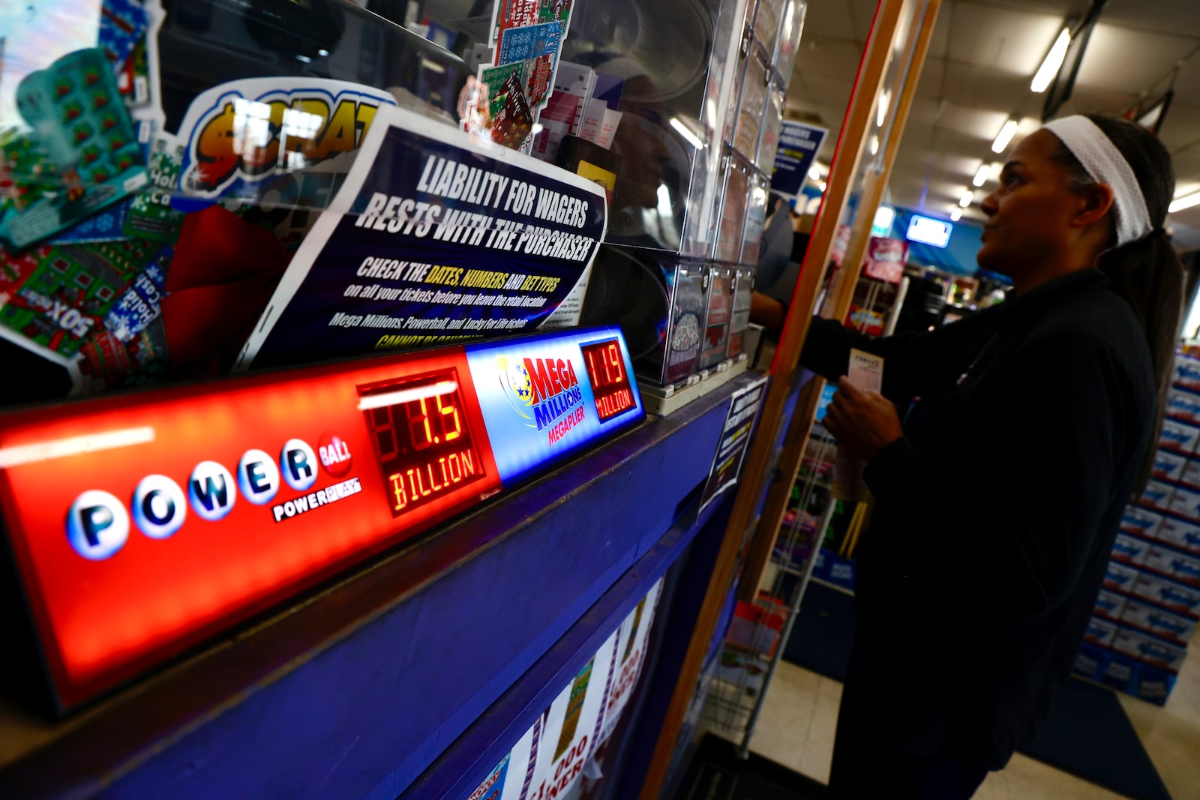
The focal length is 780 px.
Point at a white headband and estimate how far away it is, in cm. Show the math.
Position in the image: (1107, 173)
Edge pixels: (1068, 116), (1146, 234)
Size in pixels = sqrt((1146 - 1068)^2 + (234 - 116)^2) = 141 px
True size: about 19.2 cm
Distance from the camera = focal length * true size / size in pixels = 780 * 19.2 / 141 = 106.2 cm
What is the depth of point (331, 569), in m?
0.38
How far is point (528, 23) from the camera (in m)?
0.54
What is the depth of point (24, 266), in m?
0.34
